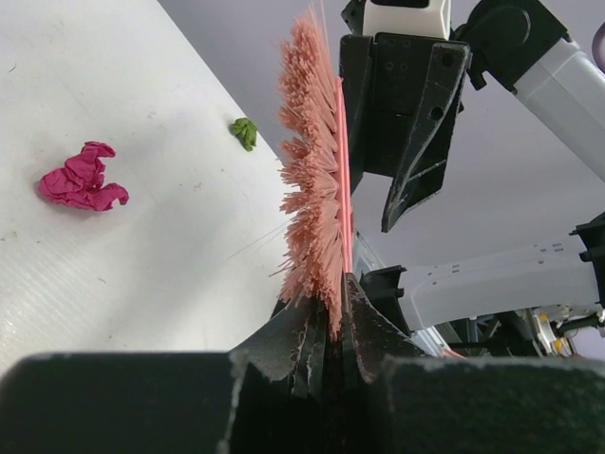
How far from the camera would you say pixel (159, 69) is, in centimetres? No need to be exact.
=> 54 centimetres.
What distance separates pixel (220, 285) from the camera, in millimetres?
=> 460 millimetres.
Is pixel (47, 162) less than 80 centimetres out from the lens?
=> Yes.
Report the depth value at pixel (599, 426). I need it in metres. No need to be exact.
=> 0.03 metres.
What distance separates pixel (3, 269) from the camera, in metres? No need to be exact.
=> 0.31 metres.
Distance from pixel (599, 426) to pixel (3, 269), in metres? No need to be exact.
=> 0.36 metres.
